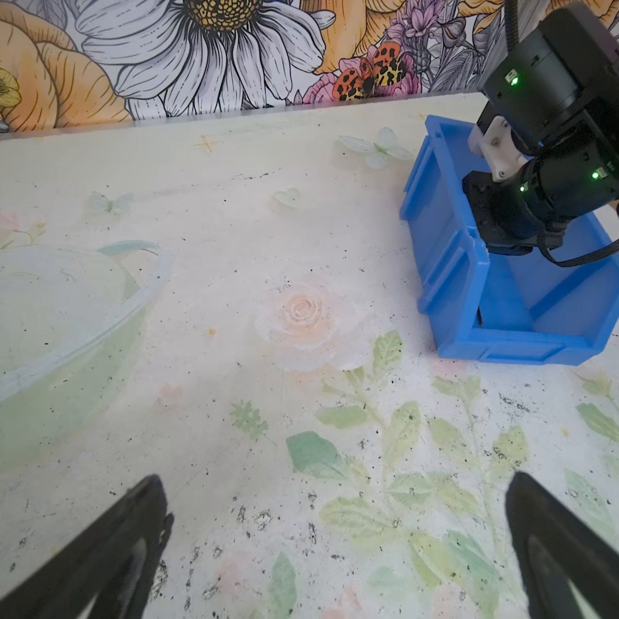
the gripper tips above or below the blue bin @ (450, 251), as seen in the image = Below.
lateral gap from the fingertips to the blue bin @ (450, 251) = 103 mm to the right.
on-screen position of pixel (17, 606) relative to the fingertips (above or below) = Below.
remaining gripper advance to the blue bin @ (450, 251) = 237 mm.
